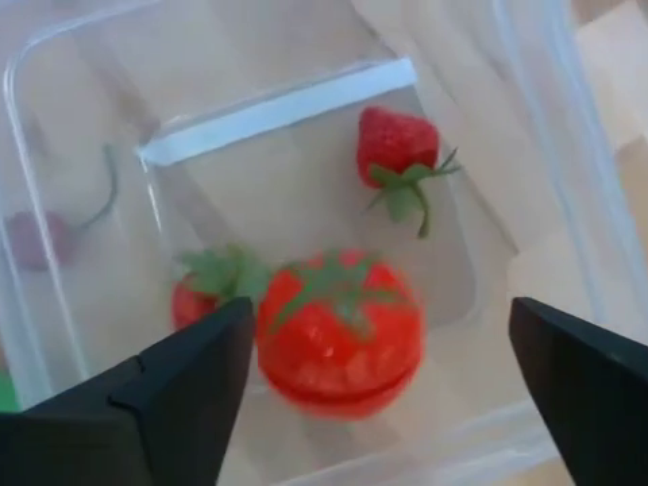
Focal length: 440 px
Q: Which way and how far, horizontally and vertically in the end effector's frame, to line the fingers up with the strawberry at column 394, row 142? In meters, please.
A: It's 0.005 m to the right and 0.033 m up in the gripper's frame.
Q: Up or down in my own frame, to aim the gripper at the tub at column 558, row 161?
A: In gripper coordinates, the vertical direction toward the tub at column 558, row 161 is up.
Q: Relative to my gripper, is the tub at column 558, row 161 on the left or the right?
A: Right, that's it.
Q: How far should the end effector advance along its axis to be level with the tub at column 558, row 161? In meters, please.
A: Approximately 0.099 m.
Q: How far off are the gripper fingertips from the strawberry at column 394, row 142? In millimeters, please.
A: That's about 81 mm.
